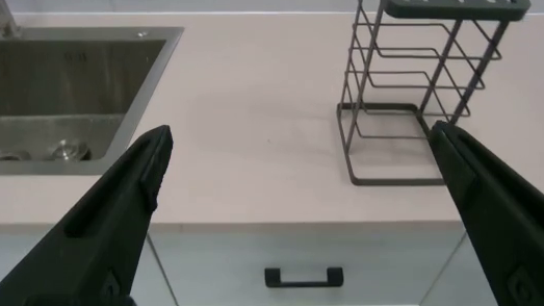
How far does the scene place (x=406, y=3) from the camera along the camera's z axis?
25.1cm

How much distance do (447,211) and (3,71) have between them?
84.4cm

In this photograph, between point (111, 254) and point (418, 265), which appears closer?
point (111, 254)

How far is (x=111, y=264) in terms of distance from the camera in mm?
81

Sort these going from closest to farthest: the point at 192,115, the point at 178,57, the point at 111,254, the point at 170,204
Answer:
the point at 111,254 < the point at 170,204 < the point at 192,115 < the point at 178,57

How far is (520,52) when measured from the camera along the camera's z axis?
0.62 m

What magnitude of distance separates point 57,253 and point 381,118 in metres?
0.43

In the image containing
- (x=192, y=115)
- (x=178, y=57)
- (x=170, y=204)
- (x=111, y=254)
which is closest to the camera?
(x=111, y=254)

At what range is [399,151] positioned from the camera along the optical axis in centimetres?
40.9

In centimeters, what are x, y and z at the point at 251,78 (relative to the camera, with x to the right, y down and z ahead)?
(-3.5, -11.9, 54.3)

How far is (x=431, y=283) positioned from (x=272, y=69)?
0.41 m

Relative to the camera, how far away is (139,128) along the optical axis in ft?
1.46

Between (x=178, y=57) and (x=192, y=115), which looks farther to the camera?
(x=178, y=57)

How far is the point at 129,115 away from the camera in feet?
1.54

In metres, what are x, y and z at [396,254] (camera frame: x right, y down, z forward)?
(0.147, 0.121, 0.393)

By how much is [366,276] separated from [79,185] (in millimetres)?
363

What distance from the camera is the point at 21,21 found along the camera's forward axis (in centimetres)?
74.0

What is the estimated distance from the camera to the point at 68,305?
64 mm

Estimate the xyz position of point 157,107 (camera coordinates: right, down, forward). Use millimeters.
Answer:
(-165, -64, 482)

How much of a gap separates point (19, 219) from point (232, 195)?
0.22 metres

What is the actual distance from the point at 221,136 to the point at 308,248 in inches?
6.95

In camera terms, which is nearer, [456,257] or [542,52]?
[456,257]

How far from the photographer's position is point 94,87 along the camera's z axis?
70.7cm
